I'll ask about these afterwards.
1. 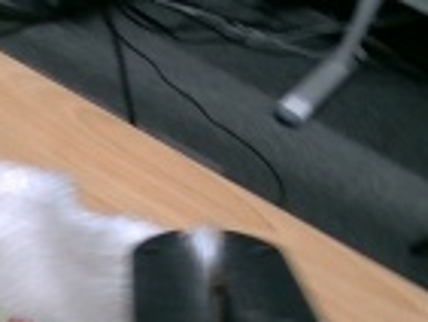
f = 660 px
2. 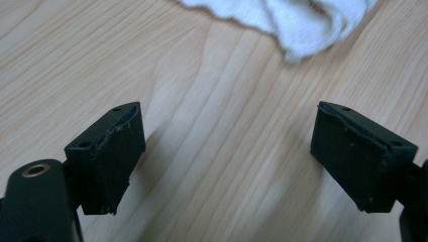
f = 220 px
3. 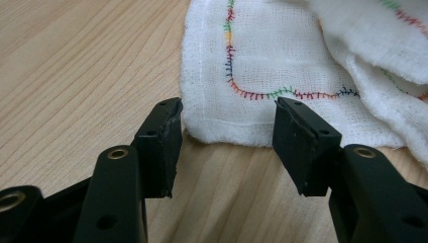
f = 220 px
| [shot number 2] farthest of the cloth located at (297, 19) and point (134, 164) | cloth located at (297, 19) |
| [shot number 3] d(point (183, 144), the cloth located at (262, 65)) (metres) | 0.06 |
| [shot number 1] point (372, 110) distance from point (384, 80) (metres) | 0.18 |
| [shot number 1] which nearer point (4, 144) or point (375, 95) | point (4, 144) |
